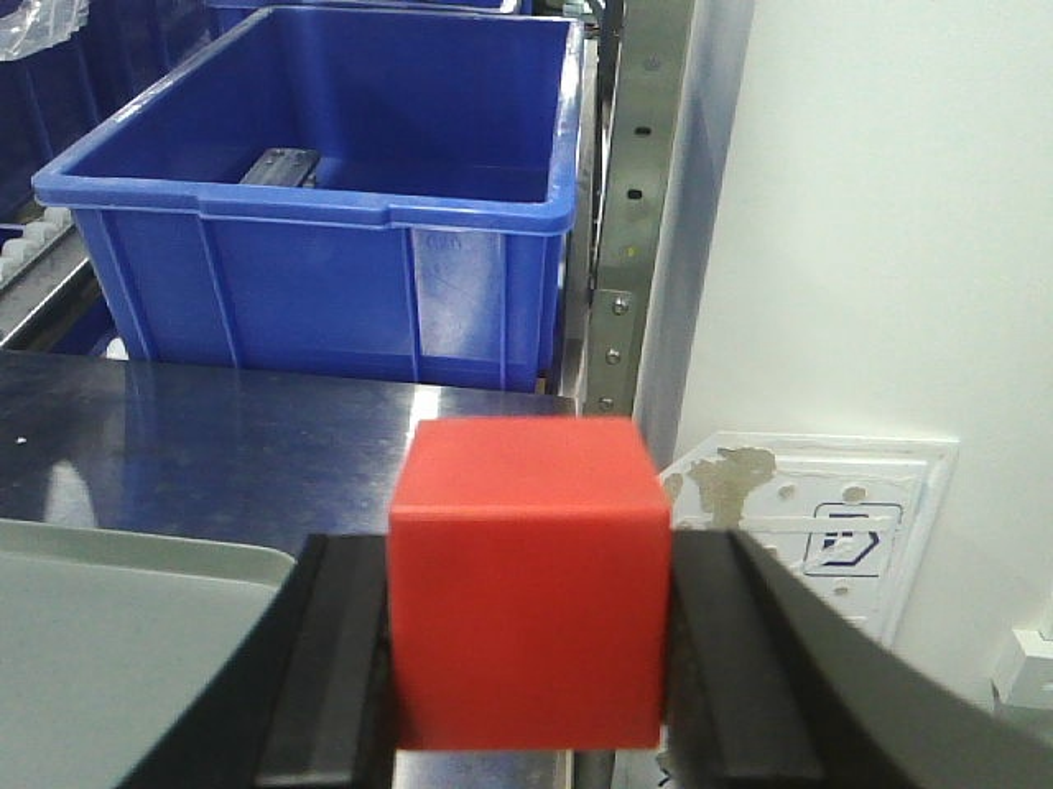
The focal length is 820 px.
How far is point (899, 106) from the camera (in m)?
0.68
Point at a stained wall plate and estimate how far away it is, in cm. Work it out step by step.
Pixel: (823, 526)
Endpoints: (677, 458), (925, 544)
Size in the image = sqrt((925 - 677)^2 + (544 - 458)^2) = 262 px
Real size ≈ 29.4 cm
Depth = focal length * real size / size in the image = 820 * 29.4 / 262 = 92.0 cm
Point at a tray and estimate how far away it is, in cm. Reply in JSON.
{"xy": [115, 576], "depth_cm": 40.5}
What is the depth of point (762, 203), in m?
0.73
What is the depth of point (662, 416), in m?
0.90
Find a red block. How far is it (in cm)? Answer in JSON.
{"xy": [530, 582], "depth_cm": 10.0}
